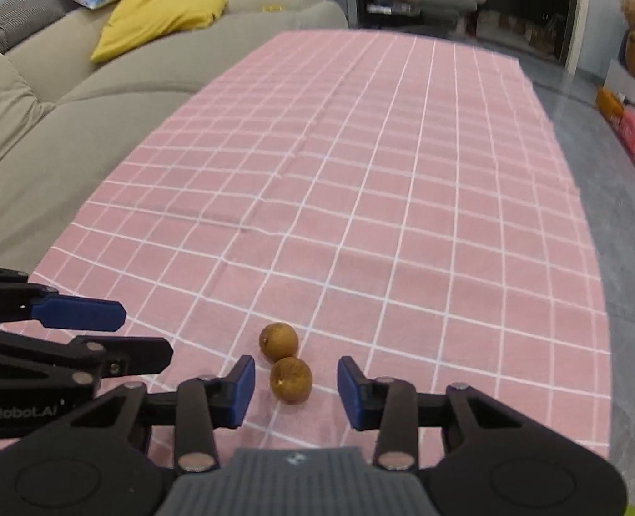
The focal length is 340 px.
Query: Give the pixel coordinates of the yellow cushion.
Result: x=156, y=17
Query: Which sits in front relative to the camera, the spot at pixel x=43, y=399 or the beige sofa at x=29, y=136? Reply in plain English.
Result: The spot at pixel x=43, y=399 is closer.
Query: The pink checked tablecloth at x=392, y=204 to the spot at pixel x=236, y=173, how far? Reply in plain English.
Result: roughly 168 millimetres
